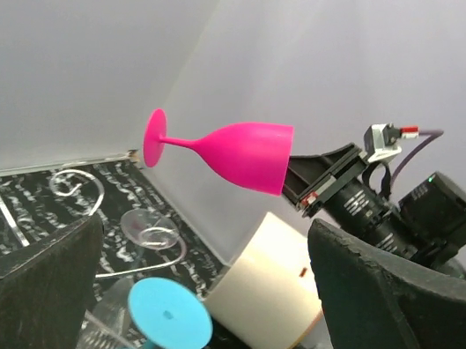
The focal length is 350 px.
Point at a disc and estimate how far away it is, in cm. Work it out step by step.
Position in the image: (167, 314)
Edges: (132, 289), (207, 342)
Apparent span = sqrt((207 - 132)^2 + (342 - 289)^2) = 92 px
Actual span: about 7.3 cm
Depth = focal length * actual span / apparent span = 350 * 7.3 / 92 = 27.8 cm
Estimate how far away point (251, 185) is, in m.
0.39
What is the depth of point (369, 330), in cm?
9.2
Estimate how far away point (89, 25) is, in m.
0.69
